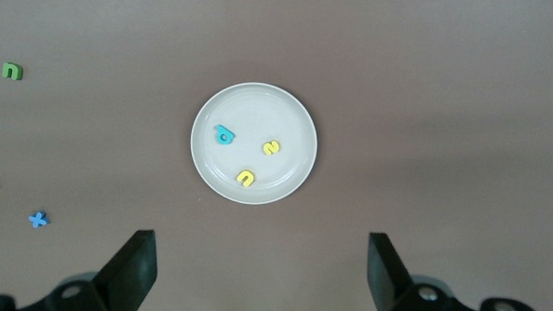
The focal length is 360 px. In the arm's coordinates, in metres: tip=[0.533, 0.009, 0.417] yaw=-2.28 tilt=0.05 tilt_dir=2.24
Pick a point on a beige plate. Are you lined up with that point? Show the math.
Beige plate: at (269, 109)
Going straight down, the gripper lands at: (281, 105)
Offset right in the image ~ -0.019 m
Offset up in the image ~ -0.006 m
Image right, in the arm's axes = (cos(yaw), sin(yaw)) = (cos(-2.28), sin(-2.28)) = (-0.651, -0.759)
Image up, in the arm's axes = (-sin(yaw), cos(yaw)) = (0.759, -0.651)
Move = offset right * image right + offset up * image up = -0.019 * (-0.651, -0.759) + (-0.006) * (0.759, -0.651) = (0.008, 0.018) m
New position = tip + move = (0.533, 0.009) + (0.008, 0.018) = (0.541, 0.027) m
Distance to move = sqrt(0.008**2 + 0.018**2) = 0.01970 m
Lined up (within 0.02 m)? 0.01970 < 0.02, so yes
